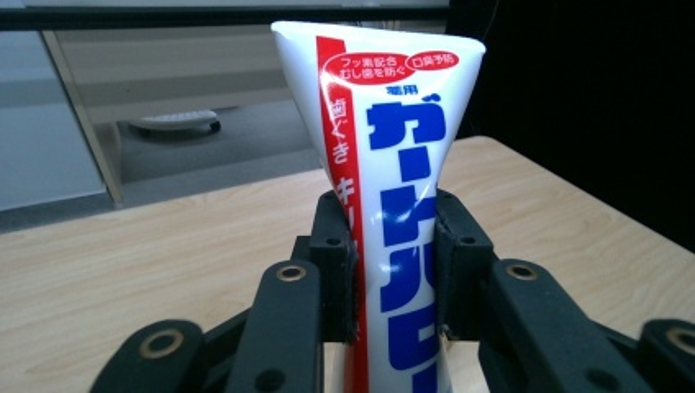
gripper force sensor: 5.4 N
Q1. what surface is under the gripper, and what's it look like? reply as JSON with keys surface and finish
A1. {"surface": "table", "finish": "light wood grain"}

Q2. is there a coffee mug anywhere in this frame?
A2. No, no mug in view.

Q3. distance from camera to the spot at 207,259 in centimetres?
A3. approximately 35.5cm

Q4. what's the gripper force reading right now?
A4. The gripper force sensor reads 5.4 N.

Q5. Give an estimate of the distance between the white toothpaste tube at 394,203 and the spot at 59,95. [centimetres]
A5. approximately 137.9cm

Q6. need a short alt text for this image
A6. Black gripper holding a toothpaste tube upright

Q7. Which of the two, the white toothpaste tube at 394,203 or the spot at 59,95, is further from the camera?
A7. the spot at 59,95

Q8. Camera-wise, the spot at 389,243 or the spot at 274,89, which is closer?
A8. the spot at 389,243

